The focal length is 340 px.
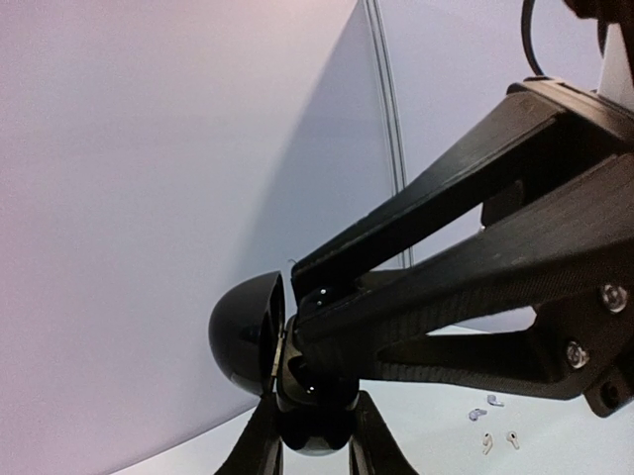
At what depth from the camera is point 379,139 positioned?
2.680 ft

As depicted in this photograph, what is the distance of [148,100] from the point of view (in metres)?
0.423

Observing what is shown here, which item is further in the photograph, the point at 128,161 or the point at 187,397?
the point at 187,397

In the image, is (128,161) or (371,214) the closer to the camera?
(371,214)

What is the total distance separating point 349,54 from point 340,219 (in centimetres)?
39.5

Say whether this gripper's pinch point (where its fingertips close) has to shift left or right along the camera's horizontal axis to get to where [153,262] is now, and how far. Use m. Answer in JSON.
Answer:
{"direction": "left", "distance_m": 0.233}

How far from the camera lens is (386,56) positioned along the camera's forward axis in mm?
798

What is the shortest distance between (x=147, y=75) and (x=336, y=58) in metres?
0.436

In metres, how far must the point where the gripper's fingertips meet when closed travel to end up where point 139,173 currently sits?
0.437

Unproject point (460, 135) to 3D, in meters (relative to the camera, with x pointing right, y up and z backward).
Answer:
(0.340, 0.229, -0.718)

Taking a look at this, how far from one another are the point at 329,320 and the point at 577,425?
0.566 meters

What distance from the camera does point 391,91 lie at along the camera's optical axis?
81.6 centimetres

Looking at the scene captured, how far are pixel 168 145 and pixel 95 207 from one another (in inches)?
5.53

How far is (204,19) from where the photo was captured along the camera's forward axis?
1.530 ft

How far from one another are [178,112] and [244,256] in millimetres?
259

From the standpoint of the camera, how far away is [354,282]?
0.079 metres

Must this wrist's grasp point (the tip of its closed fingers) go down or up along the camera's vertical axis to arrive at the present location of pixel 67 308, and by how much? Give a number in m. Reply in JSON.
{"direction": "down", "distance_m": 0.048}

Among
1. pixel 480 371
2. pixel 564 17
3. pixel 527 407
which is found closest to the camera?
pixel 480 371

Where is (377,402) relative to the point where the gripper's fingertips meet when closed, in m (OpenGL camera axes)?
(0.112, -0.248, -0.448)

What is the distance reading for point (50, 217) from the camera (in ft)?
1.122

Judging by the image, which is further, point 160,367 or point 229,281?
point 229,281

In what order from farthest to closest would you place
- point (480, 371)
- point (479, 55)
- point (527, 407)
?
point (479, 55)
point (527, 407)
point (480, 371)

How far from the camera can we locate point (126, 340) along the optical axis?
1.371 ft

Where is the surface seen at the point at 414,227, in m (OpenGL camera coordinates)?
(0.022, 0.001, -0.072)

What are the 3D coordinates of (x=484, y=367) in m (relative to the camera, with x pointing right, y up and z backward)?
(0.040, -0.032, -0.068)

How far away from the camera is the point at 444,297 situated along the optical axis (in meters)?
0.052

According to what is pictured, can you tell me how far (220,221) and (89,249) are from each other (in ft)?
0.692
